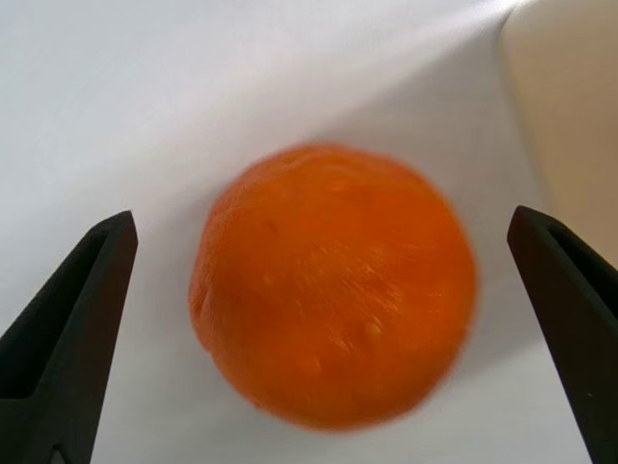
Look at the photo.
Operator: I want to know how far the point at x=514, y=454 is from the camera. In centimeters, please. Leave out the unit.
Robot: 21.7
Operator: Say the depth of the fruit at pixel x=333, y=287. In centimeters, please. Leave out the unit.
Robot: 13.2
Operator: Is the point at x=166, y=95 at a shallower depth than the point at x=436, y=328?
Robot: No
Operator: I'm trying to figure out if the point at x=324, y=313 or the point at x=440, y=114 is closer to the camera. Which?
Robot: point at x=324, y=313
